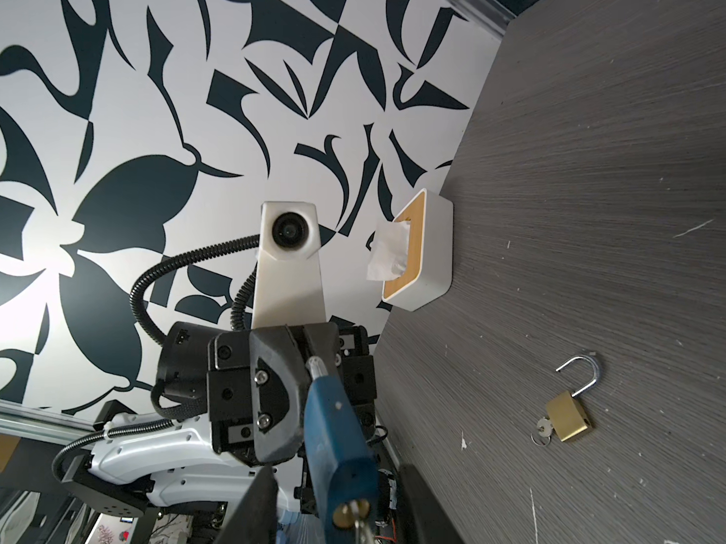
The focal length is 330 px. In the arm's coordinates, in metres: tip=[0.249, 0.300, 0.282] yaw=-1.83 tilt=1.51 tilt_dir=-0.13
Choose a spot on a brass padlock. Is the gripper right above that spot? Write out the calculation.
Brass padlock: at (567, 421)
Spot straight below the gripper: (334, 482)
Offset right in the picture ≈ -0.052 m, ignoring height (the point only appears right of the landing spot because of the viewpoint)
Offset up in the picture ≈ 0.127 m
Picture right, in the arm's axes = (cos(yaw), sin(yaw)) = (cos(-1.83), sin(-1.83)) = (-0.256, -0.967)
Picture up, in the arm's axes = (-sin(yaw), cos(yaw)) = (0.967, -0.256)
Move = offset right × picture right + offset up × picture up = -0.052 × (-0.256, -0.967) + 0.127 × (0.967, -0.256) = (0.136, 0.018) m
Target = tip + move = (0.249, 0.300) + (0.136, 0.018) = (0.385, 0.318) m
Length of the move = √(0.136² + 0.018²) = 0.137 m
Lined up (within 0.02 m)? 0.137 ≥ 0.02, so no
